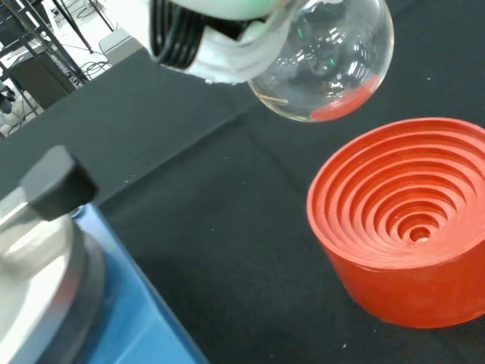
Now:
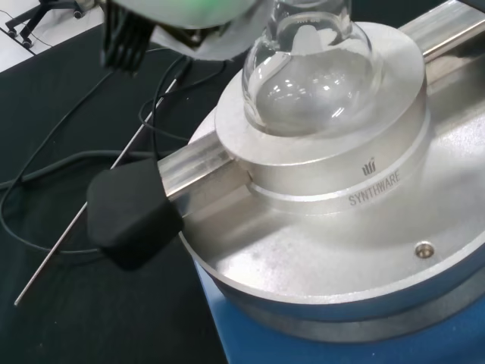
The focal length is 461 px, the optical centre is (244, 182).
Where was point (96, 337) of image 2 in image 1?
out of view
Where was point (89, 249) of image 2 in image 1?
out of view
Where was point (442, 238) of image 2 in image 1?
out of view
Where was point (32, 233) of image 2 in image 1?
out of view
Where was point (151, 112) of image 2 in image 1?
out of view
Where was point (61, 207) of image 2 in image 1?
out of view
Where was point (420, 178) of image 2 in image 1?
out of view
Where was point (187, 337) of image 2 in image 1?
out of view
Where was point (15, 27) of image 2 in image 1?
out of view
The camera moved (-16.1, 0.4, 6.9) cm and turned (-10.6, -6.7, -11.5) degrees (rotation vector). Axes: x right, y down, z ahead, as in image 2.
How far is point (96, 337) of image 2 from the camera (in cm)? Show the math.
Same point in image 1: out of view, so can't triangulate
Depth ≈ 28.4 cm
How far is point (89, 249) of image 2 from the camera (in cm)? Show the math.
Same point in image 1: out of view, so can't triangulate
Depth ≈ 33.8 cm
